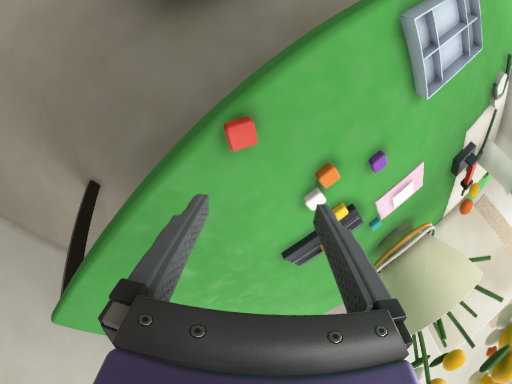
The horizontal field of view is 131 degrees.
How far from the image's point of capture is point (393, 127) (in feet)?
1.025

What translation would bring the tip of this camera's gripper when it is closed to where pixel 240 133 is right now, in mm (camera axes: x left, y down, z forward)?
(21, -73, 57)

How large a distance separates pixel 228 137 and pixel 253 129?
1.08 inches

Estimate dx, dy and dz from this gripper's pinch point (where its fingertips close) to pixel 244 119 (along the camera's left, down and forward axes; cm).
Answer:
(1.7, -8.8, 5.6)

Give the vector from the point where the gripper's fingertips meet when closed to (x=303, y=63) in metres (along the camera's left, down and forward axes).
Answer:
(-0.046, -0.149, 0.038)

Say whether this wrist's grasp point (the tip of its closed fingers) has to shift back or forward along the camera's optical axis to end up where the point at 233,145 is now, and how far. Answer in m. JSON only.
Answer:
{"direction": "forward", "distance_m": 0.065}

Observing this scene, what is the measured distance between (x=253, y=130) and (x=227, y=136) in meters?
0.028

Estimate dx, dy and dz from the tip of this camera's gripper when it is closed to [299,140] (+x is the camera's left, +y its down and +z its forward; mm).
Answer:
(-51, -79, 109)

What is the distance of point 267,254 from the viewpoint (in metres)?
0.457

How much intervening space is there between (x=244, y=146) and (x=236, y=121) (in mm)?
29

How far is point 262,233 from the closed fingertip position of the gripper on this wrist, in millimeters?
236

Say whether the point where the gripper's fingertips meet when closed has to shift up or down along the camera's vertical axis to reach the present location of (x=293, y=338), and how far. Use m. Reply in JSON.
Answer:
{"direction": "down", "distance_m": 0.025}

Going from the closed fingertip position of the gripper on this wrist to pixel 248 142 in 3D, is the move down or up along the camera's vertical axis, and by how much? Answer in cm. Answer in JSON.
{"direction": "up", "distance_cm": 6.6}

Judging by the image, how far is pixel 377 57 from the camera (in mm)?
218

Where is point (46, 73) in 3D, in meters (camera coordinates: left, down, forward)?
(0.872, -0.493, 0.538)

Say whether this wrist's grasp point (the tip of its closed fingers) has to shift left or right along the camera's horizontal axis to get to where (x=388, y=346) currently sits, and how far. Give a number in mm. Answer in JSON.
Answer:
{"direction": "right", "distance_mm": 32}

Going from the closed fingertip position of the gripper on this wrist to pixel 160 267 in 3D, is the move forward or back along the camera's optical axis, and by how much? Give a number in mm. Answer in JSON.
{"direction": "back", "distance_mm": 83}

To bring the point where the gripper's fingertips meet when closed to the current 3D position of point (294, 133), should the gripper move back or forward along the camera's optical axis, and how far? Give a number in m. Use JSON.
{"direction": "forward", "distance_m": 0.100}

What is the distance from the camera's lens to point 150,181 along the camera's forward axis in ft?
0.861

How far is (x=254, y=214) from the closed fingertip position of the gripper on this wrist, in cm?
18.5
